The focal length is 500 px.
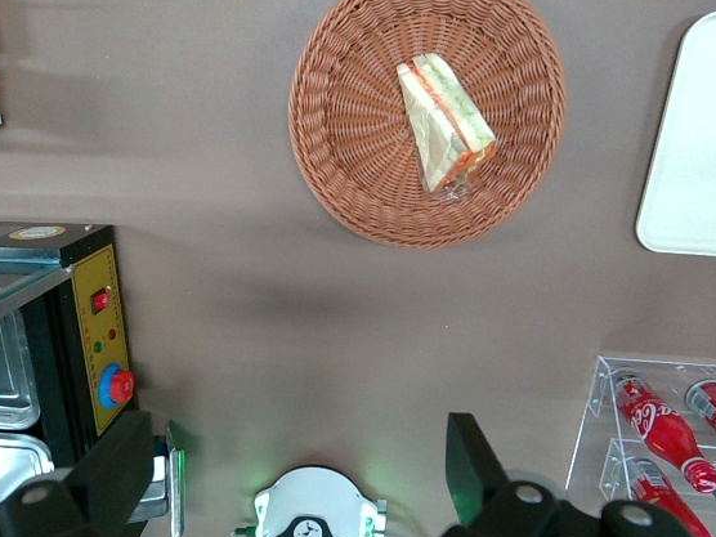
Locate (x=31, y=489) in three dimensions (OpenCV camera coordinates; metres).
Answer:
(-0.069, 0.047, 0.103)

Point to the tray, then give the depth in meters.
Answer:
(705,137), 0.579 meters

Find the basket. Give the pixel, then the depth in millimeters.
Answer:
(338, 137), 588 millimeters

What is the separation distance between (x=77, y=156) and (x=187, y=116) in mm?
155

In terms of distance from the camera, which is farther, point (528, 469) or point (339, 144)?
point (528, 469)

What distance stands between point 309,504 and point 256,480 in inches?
4.74

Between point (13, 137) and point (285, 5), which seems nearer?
point (285, 5)

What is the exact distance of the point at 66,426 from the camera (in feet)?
1.92

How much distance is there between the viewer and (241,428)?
73.3cm

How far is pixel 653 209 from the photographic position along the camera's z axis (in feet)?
1.99

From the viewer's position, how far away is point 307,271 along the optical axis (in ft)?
2.14

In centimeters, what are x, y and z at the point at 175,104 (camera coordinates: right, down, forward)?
(-22.0, -19.8, 59.1)

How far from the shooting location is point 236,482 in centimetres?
76.6

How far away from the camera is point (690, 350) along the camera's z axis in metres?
0.67

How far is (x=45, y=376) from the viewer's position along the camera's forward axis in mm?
567

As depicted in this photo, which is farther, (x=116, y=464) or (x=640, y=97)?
(x=640, y=97)

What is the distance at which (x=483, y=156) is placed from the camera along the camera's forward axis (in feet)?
1.64

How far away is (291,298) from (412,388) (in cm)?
21.1

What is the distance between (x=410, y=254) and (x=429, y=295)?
0.203 feet
